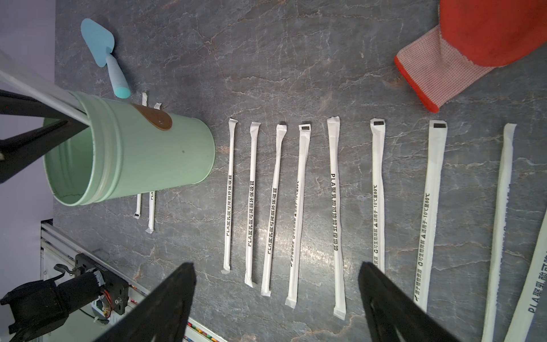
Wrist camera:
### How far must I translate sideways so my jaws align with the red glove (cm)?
right by 18.9

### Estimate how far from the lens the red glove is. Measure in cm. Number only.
17.3

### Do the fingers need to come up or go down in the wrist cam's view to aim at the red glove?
up

